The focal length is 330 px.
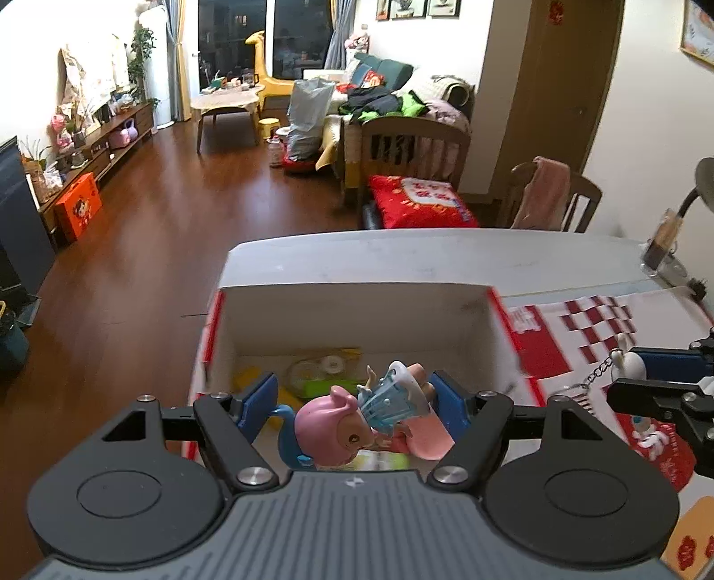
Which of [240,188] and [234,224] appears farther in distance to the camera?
[240,188]

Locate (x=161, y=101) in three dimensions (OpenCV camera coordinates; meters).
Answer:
(-2.437, -2.506, 3.193)

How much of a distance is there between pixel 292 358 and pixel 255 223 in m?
1.70

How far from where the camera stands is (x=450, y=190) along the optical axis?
3.837ft

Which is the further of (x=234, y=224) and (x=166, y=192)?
(x=166, y=192)

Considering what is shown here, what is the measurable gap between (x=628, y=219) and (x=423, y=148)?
1097 millimetres

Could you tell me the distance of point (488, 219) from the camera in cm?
217.1

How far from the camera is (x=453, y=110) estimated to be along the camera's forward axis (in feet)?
5.50

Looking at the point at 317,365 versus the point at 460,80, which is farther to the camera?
the point at 460,80

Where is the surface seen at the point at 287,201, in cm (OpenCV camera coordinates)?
(-43.1, -63.6, 210.3)

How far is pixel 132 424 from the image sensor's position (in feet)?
0.26

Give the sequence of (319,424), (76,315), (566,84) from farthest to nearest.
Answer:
1. (566,84)
2. (76,315)
3. (319,424)

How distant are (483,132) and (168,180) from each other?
238.5cm

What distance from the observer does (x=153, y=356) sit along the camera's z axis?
1183 millimetres

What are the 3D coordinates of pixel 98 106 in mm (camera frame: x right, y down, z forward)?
(-2383, -1795, 2047)

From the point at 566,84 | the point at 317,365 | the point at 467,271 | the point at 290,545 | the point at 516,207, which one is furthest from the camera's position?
the point at 566,84

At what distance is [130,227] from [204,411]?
2.27 metres

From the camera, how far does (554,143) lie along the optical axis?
2.05 metres

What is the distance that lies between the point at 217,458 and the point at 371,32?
15.698 ft

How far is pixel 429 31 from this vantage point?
6.661 ft

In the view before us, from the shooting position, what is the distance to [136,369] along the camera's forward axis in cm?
112.5

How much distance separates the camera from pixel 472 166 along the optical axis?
6.874 feet

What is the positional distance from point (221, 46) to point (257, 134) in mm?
1882
